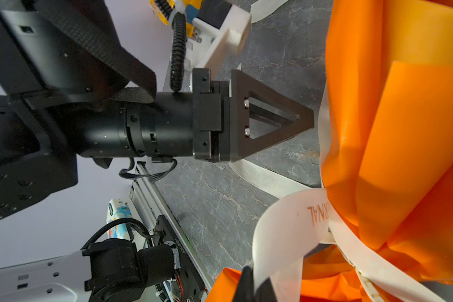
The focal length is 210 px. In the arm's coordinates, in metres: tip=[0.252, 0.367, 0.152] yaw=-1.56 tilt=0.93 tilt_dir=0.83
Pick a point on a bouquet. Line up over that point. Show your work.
Bouquet: pixel (434, 124)
Spot straight below the gripper: (332, 240)
Offset right in the image ~ 0.066 m
Offset up in the image ~ 0.059 m
Image right, in the arm's axes = (cos(yaw), sin(yaw)) = (cos(-1.56), sin(-1.56)) = (0.011, -1.000)
Image up, in the arm's axes = (-sin(yaw), cos(yaw)) = (1.000, 0.011)
Move = offset right * image right + offset up * image up = 0.066 * (0.011, -1.000) + 0.059 * (1.000, 0.011) = (0.060, -0.065) m
Goal = tip + move = (0.252, 0.367) + (0.060, -0.065) = (0.312, 0.302) m
Length of the move = sqrt(0.060**2 + (-0.065)**2) = 0.088 m
Lined up before moving (within 0.02 m)? 0.088 >= 0.02, so no
